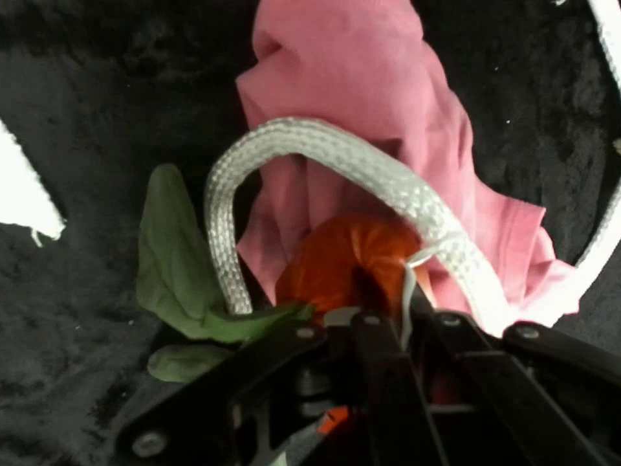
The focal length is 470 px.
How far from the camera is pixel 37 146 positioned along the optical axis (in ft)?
0.638

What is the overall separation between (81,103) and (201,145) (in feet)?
0.168

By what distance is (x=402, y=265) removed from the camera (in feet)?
0.496

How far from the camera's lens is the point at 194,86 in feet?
0.663

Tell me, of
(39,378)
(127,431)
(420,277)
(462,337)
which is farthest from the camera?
(39,378)

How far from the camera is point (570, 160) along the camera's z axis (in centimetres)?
27.4

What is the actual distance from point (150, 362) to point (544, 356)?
20.0 centimetres

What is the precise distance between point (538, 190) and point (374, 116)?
0.527 ft

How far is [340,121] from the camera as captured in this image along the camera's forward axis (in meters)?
0.164

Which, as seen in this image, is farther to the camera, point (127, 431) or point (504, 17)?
point (504, 17)

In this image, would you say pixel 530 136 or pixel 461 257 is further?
pixel 530 136

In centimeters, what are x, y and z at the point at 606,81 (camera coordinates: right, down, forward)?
(15.9, -8.1, 26.0)

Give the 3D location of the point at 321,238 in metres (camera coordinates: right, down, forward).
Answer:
(0.004, 0.002, 0.161)

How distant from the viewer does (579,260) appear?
0.308 metres

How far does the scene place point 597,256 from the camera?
0.303 metres

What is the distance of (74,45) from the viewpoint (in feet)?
0.604

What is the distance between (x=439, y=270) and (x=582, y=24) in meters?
0.169
